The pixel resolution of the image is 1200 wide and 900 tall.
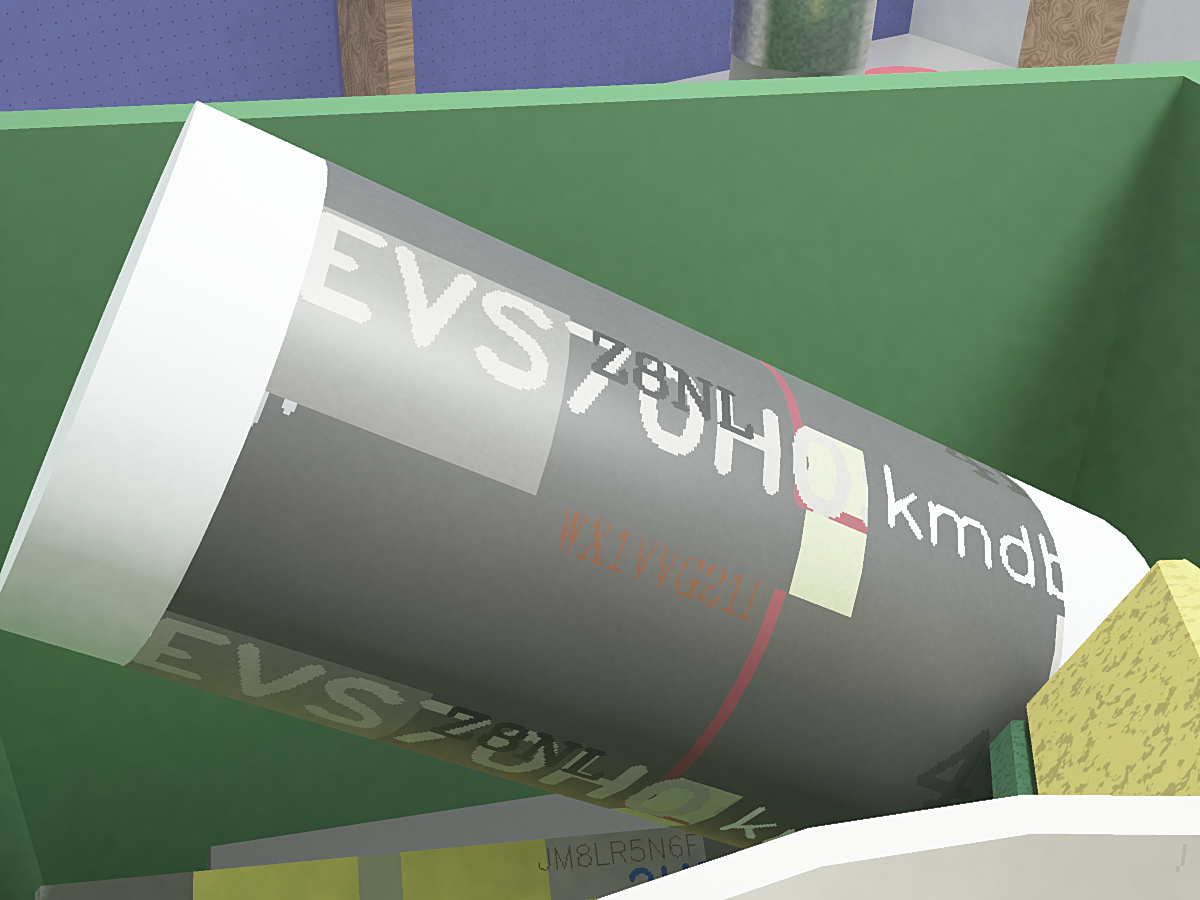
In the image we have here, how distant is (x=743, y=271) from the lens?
0.262m

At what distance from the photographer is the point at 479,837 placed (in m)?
0.251

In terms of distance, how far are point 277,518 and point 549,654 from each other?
33mm

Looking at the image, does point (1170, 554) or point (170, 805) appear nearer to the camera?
point (1170, 554)

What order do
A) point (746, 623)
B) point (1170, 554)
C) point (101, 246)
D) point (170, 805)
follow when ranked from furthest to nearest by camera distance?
point (170, 805) > point (1170, 554) > point (101, 246) > point (746, 623)

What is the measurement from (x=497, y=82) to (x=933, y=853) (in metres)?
3.437

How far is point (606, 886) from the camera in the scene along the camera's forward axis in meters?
0.212

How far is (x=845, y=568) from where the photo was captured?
15.7cm

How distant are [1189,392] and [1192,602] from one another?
0.143 meters

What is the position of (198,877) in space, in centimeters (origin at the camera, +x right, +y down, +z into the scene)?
(-6.0, 6.4, 20.1)

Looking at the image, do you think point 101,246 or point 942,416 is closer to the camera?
point 101,246

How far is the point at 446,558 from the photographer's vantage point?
138 millimetres

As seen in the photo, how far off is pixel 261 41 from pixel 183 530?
306.5 cm

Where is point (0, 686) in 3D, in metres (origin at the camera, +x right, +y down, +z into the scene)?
(-0.123, 0.048, 0.275)

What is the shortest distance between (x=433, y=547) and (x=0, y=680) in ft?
0.579

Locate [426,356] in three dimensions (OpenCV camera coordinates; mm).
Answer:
(-18, -10, 138)

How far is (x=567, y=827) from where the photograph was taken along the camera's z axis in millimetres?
254

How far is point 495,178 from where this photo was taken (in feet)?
0.788

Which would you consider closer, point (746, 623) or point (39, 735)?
point (746, 623)

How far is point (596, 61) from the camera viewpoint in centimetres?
354.2

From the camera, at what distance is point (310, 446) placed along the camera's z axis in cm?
13.1

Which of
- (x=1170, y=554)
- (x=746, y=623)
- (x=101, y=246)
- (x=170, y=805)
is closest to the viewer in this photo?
(x=746, y=623)

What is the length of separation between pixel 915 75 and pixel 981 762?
143 millimetres
